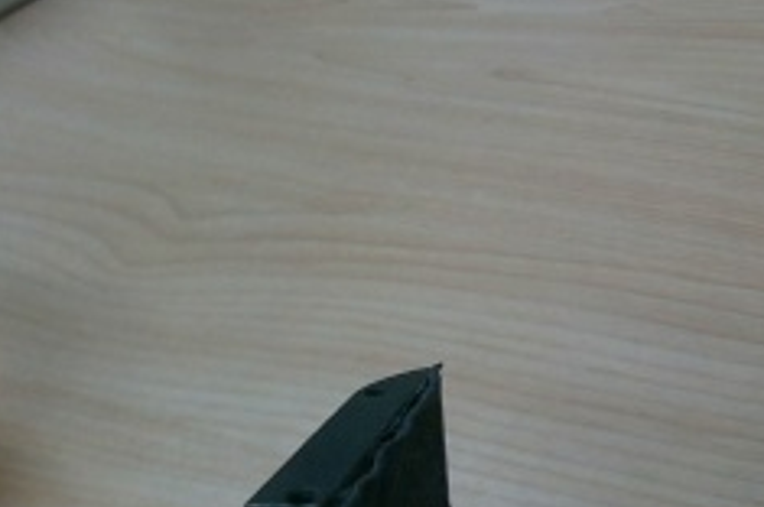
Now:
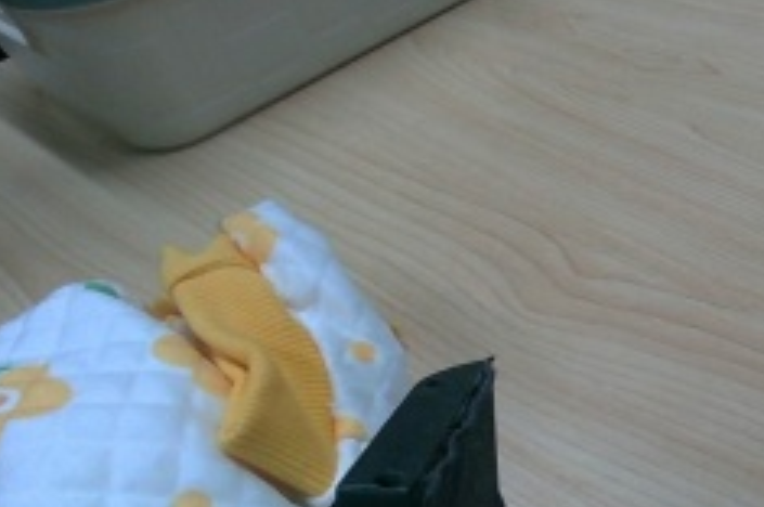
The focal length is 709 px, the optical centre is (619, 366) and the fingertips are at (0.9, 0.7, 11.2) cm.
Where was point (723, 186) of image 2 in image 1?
[345, 102]
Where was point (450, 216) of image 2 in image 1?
[40, 194]
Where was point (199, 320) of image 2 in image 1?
out of view
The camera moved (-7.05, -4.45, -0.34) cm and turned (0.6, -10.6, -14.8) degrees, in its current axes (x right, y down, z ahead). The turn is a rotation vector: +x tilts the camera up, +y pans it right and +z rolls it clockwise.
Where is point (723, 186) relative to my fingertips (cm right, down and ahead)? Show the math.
In image 1: (345, 102)
Lens distortion: small
Without the rotation = (345, 102) rotated by (-0.6, 10.6, 14.8) degrees = (557, 80)
Disparity in x = 557 - 723 = -166 px
Pixels from centre = 557 - 619 = -62 px
Depth = (focal length · move right - pixels from centre · move ahead) / disparity = (709 · (-7.05) - (-62) · (-0.34)) / (-166) = (-4998.45 - 21.08) / (-166) = -5019.53 / (-166) = 30.2 cm
Right of the camera = (x - centre x) · depth / focal length = (723 - 619) · 30.2 / 709 = 4.4 cm
Down from the camera = (y - centre y) · depth / focal length = (186 - 366) · 30.2 / 709 = -7.7 cm
Offset = (right, down, depth) - fingertips = (4.4, -7.7, 30.2) - (0.9, 0.7, 11.2) = (3.5, -8.4, 19.0) cm
Would the fingertips close on that exact spot? no
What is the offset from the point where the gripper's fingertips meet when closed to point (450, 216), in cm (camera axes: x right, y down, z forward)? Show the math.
In image 1: (40, 194)
Lens distortion: small
Without the rotation = (40, 194) rotated by (-0.6, 10.6, 14.8) degrees = (284, 110)
Disparity in x = 284 - 450 = -166 px
Pixels from centre = 284 - 619 = -335 px
Depth = (focal length · move right - pixels from centre · move ahead) / disparity = (709 · (-7.05) - (-335) · (-0.34)) / (-166) = (-4998.45 - 113.9) / (-166) = -5112.35 / (-166) = 30.8 cm
Right of the camera = (x - centre x) · depth / focal length = (450 - 619) · 30.8 / 709 = -7.3 cm
Down from the camera = (y - centre y) · depth / focal length = (216 - 366) · 30.8 / 709 = -6.5 cm
Offset = (right, down, depth) - fingertips = (-7.3, -6.5, 30.8) - (0.9, 0.7, 11.2) = (-8.2, -7.2, 19.6) cm
Would the fingertips close on that exact spot? no
